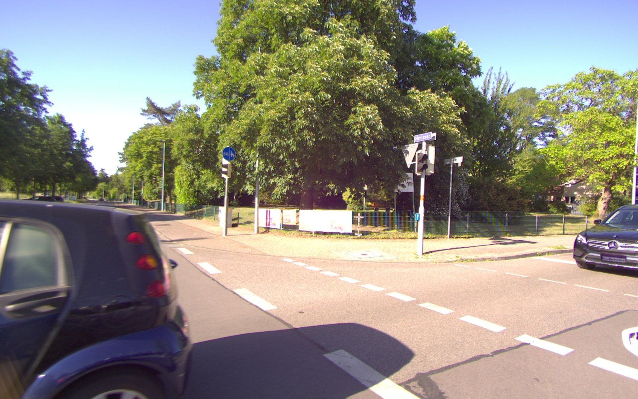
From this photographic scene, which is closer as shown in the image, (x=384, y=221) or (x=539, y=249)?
(x=539, y=249)

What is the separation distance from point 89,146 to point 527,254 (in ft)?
251

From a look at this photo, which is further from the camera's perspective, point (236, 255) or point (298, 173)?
point (298, 173)

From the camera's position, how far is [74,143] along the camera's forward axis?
6374cm

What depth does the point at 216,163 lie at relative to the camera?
61.4ft

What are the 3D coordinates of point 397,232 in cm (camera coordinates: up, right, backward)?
(-114, 290, -1249)

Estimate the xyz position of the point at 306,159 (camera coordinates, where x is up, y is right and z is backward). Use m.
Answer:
(1.50, -0.54, -12.11)

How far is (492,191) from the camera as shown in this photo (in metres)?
18.1

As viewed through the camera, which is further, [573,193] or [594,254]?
[573,193]

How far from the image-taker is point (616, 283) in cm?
627

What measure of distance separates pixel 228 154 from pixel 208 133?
6.77 meters

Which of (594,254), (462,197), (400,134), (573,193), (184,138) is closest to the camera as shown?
(594,254)

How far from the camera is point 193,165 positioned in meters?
19.2

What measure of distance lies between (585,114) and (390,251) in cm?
2176

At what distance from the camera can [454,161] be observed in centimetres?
1463

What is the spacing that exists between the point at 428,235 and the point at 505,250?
2.88 meters

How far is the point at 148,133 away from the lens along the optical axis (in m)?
48.5

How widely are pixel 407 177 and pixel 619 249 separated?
7455 millimetres

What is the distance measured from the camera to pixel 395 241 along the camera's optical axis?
36.7ft

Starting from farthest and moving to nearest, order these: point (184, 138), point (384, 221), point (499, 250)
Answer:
point (184, 138) → point (384, 221) → point (499, 250)

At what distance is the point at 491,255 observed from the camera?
9.64m

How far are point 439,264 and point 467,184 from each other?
1367 centimetres

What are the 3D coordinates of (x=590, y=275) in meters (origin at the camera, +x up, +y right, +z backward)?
(-1.50, 5.75, -6.98)
